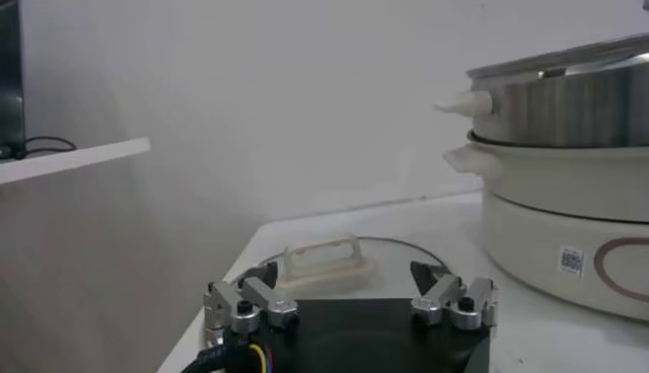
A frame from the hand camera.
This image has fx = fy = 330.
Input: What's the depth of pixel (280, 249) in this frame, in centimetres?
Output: 53.9
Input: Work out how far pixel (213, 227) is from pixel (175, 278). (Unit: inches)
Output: 6.2
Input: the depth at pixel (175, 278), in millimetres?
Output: 740
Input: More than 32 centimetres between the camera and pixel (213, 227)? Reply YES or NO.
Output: YES.
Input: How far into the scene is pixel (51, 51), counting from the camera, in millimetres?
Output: 619
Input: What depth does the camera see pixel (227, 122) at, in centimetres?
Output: 63.7
